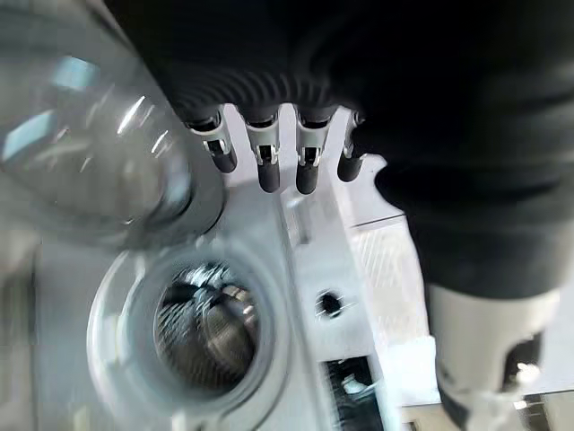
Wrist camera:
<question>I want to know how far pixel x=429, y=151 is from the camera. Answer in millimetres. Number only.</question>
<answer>60</answer>
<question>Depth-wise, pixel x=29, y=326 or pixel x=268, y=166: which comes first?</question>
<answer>pixel x=268, y=166</answer>
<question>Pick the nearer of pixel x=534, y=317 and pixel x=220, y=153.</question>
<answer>pixel x=534, y=317</answer>
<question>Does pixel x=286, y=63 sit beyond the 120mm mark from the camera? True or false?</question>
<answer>False.</answer>
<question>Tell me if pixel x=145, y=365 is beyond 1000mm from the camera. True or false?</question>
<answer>False.</answer>
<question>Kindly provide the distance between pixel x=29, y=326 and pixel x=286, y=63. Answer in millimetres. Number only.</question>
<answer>776</answer>
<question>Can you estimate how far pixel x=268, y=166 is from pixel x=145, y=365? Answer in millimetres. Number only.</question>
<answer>562</answer>
